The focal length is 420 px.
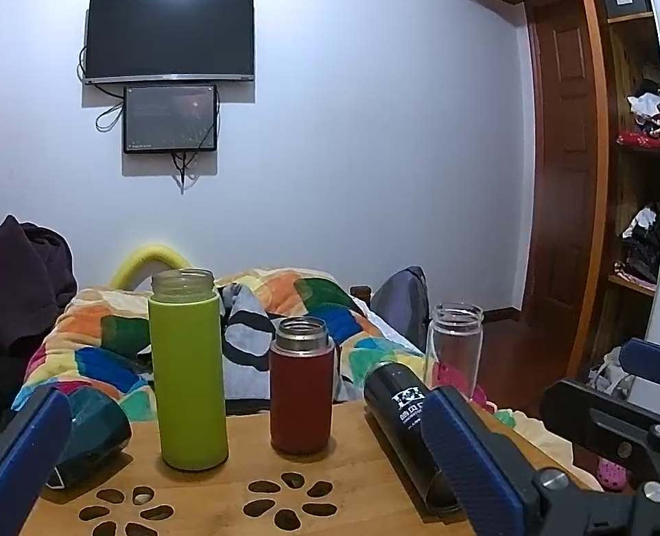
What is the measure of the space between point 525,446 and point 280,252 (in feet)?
5.537

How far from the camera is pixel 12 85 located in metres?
1.342

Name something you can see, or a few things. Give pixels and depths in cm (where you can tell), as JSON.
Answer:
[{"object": "dark teal cup", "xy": [92, 440], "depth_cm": 29.9}, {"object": "patchwork blanket", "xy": [109, 333], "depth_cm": 80.9}, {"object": "wardrobe", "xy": [618, 134]}, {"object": "red cup", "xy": [302, 386], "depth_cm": 37.2}, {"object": "clear glass cup", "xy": [455, 351]}, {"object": "black cup", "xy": [411, 443]}]

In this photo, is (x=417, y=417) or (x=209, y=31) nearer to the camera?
(x=417, y=417)

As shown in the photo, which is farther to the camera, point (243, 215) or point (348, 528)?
point (243, 215)

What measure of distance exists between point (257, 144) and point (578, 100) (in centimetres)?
184.6

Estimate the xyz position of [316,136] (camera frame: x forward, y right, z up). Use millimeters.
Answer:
(1936, -50, 618)

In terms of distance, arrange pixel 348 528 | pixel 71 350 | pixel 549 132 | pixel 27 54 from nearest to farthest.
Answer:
pixel 348 528 < pixel 71 350 < pixel 27 54 < pixel 549 132

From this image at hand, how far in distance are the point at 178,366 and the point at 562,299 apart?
252.8cm

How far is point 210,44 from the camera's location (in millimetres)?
1598

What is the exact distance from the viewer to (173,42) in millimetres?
1533

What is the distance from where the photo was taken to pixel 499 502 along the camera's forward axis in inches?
2.91

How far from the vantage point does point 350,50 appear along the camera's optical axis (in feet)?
6.231

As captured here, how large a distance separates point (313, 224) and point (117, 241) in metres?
0.921

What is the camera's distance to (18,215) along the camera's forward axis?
1491mm

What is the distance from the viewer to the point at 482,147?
7.642 feet

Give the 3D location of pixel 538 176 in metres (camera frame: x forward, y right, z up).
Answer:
(2.398, 1.344, 0.559)

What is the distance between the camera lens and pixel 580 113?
2005 mm
